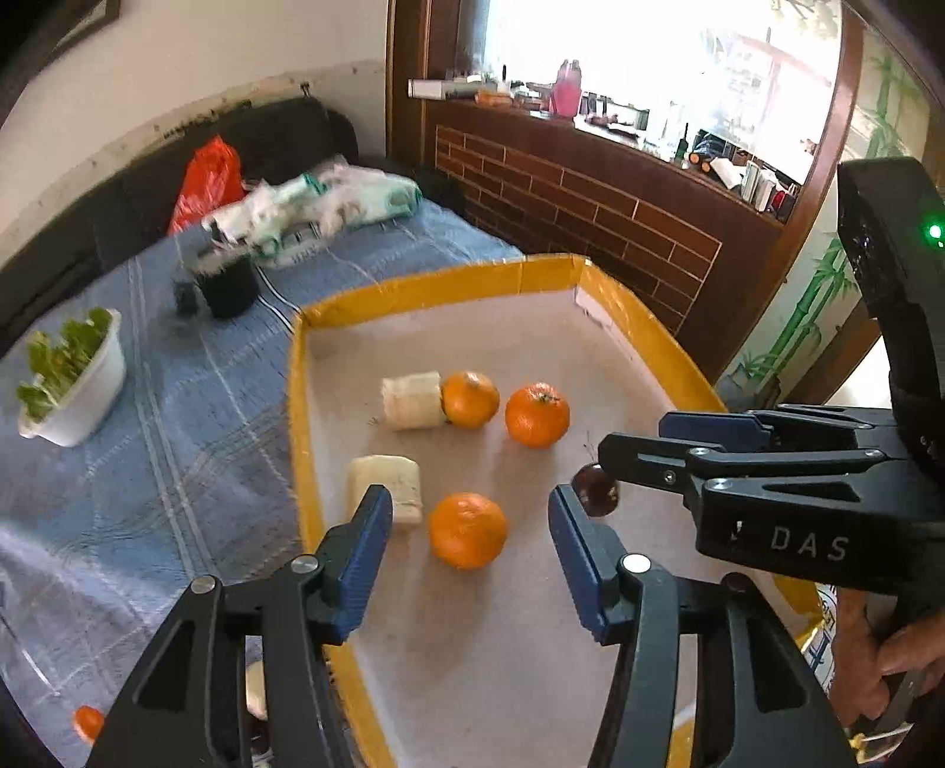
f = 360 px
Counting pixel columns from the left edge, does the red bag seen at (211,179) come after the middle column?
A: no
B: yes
A: no

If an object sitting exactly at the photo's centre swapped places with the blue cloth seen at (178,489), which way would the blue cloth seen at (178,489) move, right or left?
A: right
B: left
A: right

